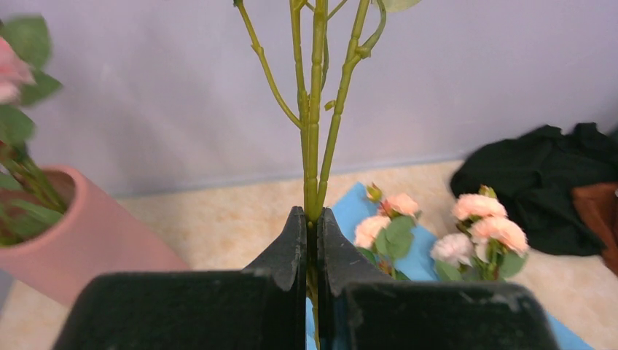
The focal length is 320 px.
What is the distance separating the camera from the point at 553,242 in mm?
512

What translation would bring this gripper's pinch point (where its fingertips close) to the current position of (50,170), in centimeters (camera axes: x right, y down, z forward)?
(-23.6, -2.4, 13.0)

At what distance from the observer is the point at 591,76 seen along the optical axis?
54.0 cm

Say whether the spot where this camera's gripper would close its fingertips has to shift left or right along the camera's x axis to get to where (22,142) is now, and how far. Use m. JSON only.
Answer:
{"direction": "left", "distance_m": 0.236}

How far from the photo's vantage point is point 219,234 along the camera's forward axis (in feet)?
1.782

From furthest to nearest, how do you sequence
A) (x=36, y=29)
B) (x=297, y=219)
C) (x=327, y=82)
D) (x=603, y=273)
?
1. (x=603, y=273)
2. (x=327, y=82)
3. (x=36, y=29)
4. (x=297, y=219)

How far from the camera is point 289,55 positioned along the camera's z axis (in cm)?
42.5

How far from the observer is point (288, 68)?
43.9cm

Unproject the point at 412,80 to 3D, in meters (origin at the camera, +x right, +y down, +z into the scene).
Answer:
(0.152, -0.147, 0.488)

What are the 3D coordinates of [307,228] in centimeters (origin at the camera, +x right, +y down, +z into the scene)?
(-0.2, 2.0, 11.8)

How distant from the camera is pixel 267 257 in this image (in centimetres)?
8.7

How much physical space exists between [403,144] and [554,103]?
0.290 meters

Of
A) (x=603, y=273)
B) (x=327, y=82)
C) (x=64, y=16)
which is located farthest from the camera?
(x=603, y=273)

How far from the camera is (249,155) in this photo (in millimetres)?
569

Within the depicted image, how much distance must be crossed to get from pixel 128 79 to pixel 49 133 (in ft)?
0.569

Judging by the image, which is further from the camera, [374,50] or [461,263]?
[461,263]

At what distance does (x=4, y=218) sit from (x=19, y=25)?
0.146m

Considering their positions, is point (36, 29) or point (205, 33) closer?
point (36, 29)

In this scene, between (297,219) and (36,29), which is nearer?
(297,219)

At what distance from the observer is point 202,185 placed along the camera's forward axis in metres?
0.602

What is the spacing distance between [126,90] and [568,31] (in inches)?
25.31

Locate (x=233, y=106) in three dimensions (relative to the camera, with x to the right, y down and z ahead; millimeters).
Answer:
(-122, -103, 477)

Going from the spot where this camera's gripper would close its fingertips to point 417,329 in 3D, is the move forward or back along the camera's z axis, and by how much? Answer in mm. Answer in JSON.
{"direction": "back", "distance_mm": 119}

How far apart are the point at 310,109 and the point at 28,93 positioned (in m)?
0.263

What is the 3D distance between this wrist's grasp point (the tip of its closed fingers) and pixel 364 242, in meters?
0.368

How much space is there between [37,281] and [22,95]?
0.519ft

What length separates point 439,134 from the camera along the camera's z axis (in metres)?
0.602
